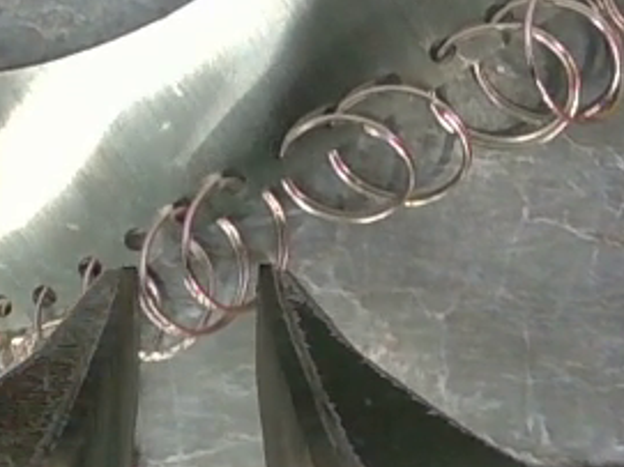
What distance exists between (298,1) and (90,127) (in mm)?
41

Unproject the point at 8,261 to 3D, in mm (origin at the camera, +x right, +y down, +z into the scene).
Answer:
(-55, 5, 176)

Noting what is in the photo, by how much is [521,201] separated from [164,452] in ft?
0.268

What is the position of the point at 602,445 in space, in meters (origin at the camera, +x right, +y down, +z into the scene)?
(0.053, 0.039, 0.191)

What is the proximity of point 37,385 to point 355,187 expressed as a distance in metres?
0.085

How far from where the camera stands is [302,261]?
0.584 feet

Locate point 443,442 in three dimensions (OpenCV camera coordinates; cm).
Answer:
(1.1, 1.8, 8.7)

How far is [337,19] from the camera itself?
161mm

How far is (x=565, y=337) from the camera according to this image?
183 millimetres

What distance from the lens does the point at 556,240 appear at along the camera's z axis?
0.177 meters

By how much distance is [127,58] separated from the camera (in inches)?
6.40

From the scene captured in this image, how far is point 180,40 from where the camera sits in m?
0.161

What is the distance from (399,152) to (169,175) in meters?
0.040

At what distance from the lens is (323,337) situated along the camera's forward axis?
116 mm

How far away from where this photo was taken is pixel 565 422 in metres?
0.189

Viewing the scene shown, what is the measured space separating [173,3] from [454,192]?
5.8 cm

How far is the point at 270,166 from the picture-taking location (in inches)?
6.74
